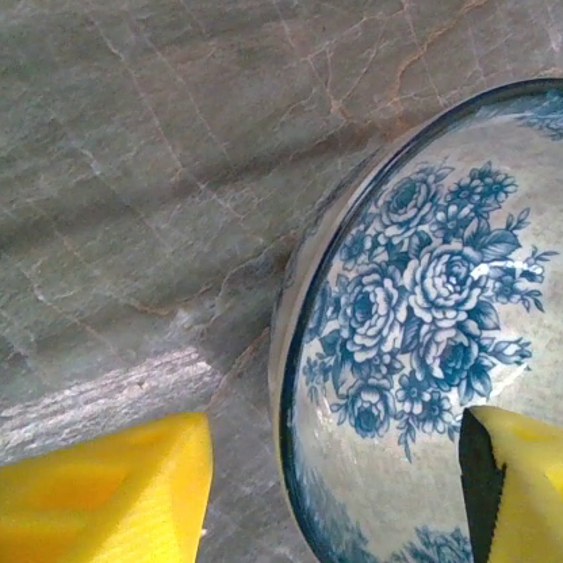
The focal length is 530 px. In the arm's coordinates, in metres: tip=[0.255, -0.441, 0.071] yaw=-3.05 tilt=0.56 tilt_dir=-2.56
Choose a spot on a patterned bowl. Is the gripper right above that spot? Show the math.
Patterned bowl: pixel (510, 261)
Spot straight below the gripper: (235, 336)
Error right in the picture ≈ 0.079 m
Error up in the picture ≈ 0.014 m
Picture right, in the arm's axes = (cos(yaw), sin(yaw)) = (cos(-3.05), sin(-3.05)) = (-0.996, -0.091)
Picture up, in the arm's axes = (-sin(yaw), cos(yaw)) = (0.091, -0.996)
Move = error right × picture right + error up × picture up = 0.079 × (-0.996, -0.091) + 0.014 × (0.091, -0.996) = (-0.077, -0.021) m
New position = tip + move = (0.255, -0.441) + (-0.077, -0.021) = (0.178, -0.462) m
Length of the move = √((-0.077)² + (-0.021)²) = 0.080 m
Lined up (within 0.02 m)? 0.080 ≥ 0.02, so no
